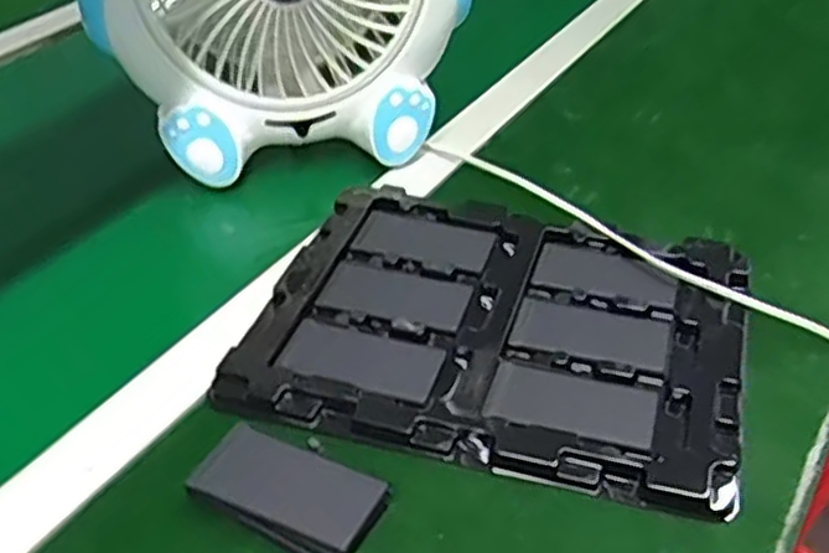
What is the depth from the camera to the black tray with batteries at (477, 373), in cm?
49.9
